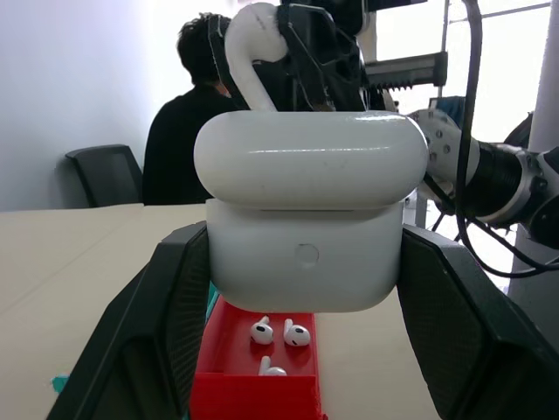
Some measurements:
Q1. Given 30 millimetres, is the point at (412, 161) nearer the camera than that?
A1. no

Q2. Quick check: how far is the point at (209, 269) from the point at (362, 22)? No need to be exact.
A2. 108 millimetres

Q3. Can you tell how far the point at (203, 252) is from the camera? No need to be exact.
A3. 86 millimetres

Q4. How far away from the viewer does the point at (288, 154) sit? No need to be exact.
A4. 75 millimetres

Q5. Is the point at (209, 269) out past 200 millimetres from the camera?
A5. no

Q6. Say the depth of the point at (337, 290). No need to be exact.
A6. 85 millimetres

